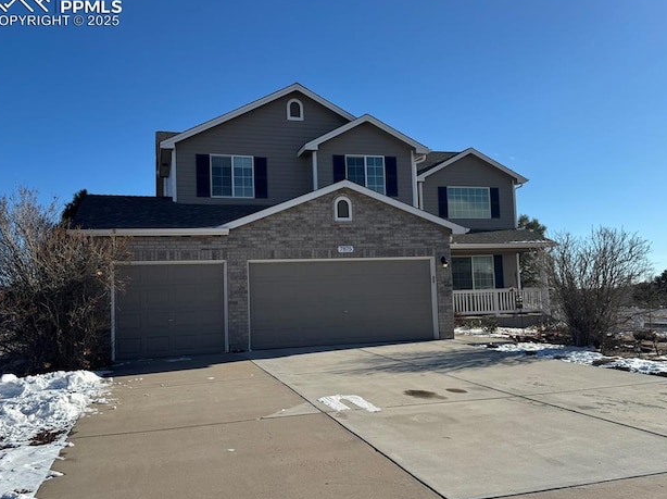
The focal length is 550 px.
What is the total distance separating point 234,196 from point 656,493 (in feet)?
48.8

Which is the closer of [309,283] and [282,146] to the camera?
[309,283]

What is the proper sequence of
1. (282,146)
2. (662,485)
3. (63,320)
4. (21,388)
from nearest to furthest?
(662,485), (21,388), (63,320), (282,146)

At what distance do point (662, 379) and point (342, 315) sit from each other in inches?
307

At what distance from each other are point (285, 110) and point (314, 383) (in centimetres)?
1155

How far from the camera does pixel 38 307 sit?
1057 cm

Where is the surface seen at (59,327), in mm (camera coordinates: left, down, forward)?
(5374, 1531, 10706)

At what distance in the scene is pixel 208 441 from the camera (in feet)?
20.0

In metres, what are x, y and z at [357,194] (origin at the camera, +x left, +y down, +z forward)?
(-0.67, -1.52, 15.01)

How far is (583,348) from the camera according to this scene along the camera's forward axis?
42.1 ft

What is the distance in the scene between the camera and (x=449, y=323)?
51.5 ft

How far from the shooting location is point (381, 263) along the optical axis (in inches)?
606

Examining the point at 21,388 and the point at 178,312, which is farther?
the point at 178,312

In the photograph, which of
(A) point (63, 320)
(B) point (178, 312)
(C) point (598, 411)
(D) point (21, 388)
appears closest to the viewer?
(C) point (598, 411)

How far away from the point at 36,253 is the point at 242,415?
6.00 metres

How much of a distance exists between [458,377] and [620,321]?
19.0 feet

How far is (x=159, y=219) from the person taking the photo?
14.4 m

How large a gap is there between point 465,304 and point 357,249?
24.2 ft

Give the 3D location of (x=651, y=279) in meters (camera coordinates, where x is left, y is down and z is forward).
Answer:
(-7.42, 0.71, 12.77)

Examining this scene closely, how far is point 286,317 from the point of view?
47.3 feet

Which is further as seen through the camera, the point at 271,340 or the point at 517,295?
the point at 517,295

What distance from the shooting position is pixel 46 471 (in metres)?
5.14

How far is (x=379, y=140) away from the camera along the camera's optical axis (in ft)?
61.3
